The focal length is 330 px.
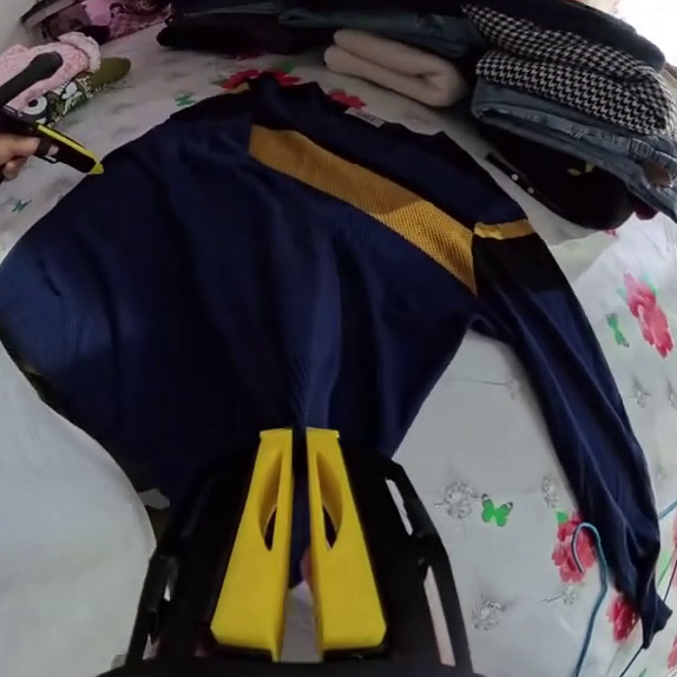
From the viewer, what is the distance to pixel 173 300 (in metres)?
0.294

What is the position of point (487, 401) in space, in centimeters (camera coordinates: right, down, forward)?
(14.5, 5.3, 30.4)

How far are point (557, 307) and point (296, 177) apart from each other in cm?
33.6

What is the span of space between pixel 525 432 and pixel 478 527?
0.350ft

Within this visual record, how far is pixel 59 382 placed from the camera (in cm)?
26.3

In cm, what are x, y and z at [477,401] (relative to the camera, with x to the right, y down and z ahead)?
(13.3, 5.3, 30.2)

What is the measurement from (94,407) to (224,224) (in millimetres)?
221

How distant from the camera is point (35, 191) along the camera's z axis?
374mm

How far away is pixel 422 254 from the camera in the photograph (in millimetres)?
356

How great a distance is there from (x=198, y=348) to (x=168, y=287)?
0.256 feet

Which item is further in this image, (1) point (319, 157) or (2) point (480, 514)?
(1) point (319, 157)

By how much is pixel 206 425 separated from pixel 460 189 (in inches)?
16.30

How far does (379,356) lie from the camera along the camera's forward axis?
29.4 cm

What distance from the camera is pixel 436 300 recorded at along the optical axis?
1.080 feet

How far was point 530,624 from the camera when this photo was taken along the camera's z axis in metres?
0.218

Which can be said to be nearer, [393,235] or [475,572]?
[475,572]

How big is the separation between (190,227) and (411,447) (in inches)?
11.90

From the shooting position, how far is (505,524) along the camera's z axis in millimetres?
257

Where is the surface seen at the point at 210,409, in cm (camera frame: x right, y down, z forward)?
(-10.5, 5.5, 25.3)

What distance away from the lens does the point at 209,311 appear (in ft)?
0.919
